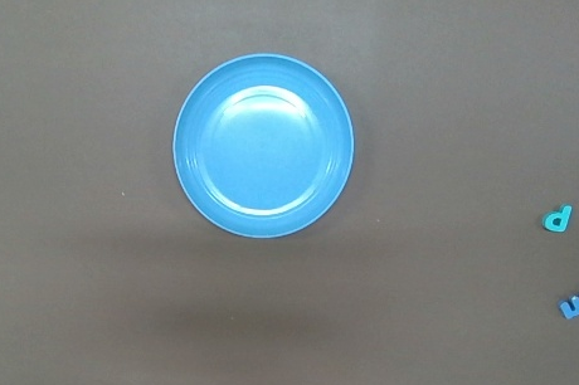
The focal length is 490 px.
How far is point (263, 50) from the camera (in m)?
0.528
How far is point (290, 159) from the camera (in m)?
0.553
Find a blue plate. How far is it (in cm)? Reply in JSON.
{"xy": [263, 146], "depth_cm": 55.1}
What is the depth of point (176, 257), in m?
0.594
